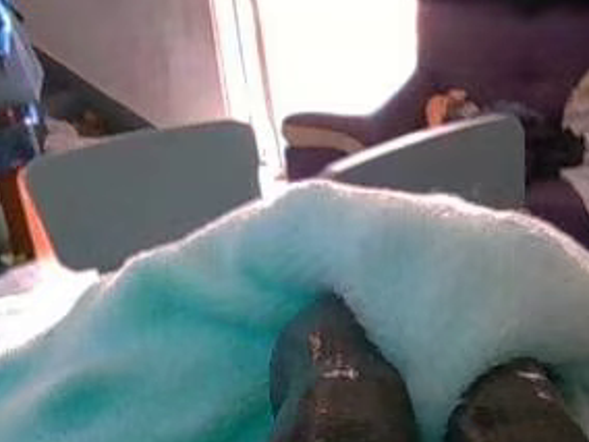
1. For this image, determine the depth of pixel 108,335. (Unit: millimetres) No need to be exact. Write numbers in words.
one hundred sixteen millimetres
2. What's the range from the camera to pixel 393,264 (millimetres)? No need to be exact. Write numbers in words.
eighty-eight millimetres
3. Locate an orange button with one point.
not in the image
